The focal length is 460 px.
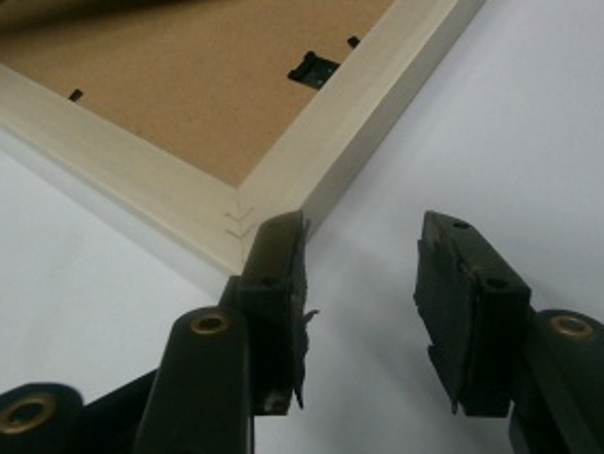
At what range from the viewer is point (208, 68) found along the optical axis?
19.1 centimetres

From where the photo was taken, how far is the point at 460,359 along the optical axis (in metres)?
0.077

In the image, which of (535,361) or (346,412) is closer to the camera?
(535,361)

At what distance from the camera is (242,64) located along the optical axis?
0.187 meters

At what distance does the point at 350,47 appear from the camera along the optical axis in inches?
7.03

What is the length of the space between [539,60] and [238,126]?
117 mm

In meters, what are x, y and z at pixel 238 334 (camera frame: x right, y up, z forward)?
(-0.009, -0.016, 0.069)

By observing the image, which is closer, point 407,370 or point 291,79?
point 407,370

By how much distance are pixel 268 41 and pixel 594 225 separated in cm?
13.9

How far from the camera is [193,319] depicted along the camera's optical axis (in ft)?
0.238

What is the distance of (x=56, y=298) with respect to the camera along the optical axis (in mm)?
169

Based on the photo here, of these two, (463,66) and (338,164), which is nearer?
(338,164)

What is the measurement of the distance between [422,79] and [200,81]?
8.9 centimetres

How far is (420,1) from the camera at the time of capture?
17.5 centimetres

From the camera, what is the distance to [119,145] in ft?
0.573

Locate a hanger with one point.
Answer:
(312, 71)

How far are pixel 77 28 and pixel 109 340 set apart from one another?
0.160m

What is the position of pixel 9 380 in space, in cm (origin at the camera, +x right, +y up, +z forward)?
(-9.8, -5.2, 15.7)
